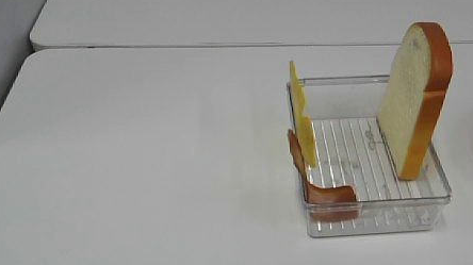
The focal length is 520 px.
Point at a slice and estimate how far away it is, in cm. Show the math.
Pixel: (421, 75)
Edges: (393, 160), (436, 23)
Apparent size = √((436 - 393)² + (160 - 23)²) = 144 px
Physical size ≈ 13.9 cm
Depth = focal length · physical size / apparent size = 520 · 13.9 / 144 = 50.2 cm
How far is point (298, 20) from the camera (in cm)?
75.2
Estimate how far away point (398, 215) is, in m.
0.479
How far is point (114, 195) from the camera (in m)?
0.511
